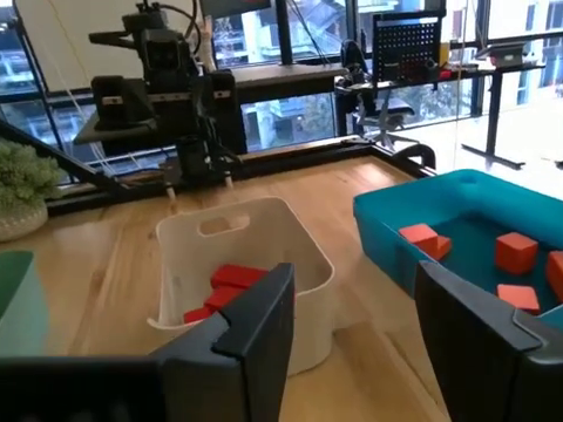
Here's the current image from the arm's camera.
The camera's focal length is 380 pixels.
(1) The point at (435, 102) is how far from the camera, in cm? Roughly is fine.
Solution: Approximately 370 cm.
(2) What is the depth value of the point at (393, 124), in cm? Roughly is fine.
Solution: Approximately 346 cm.
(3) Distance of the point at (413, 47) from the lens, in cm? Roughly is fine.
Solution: Roughly 235 cm.
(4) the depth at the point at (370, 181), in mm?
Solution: 673 mm.
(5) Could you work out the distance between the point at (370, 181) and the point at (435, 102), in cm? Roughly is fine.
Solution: Roughly 350 cm in a straight line.
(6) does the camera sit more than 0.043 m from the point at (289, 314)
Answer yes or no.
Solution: yes
